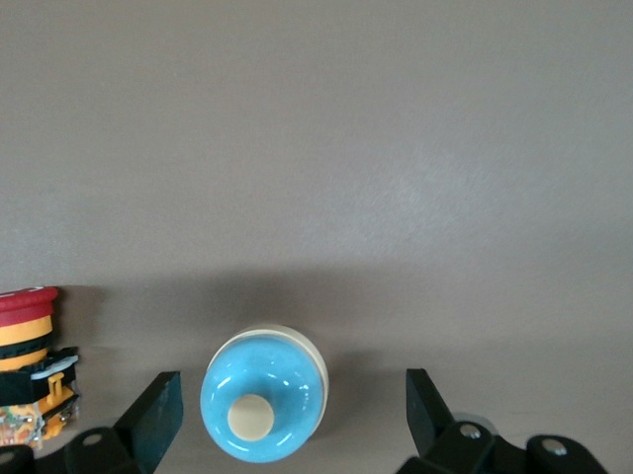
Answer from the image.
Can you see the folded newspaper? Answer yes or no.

No.

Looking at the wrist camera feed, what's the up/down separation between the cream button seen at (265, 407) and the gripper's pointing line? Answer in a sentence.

To bring the jaws onto the cream button seen at (265, 407) vertically in the wrist view, the gripper should travel 0.013 m down.

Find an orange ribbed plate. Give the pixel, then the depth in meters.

There isn't an orange ribbed plate in this view.

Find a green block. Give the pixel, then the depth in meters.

I can't tell, because I don't see any green block.

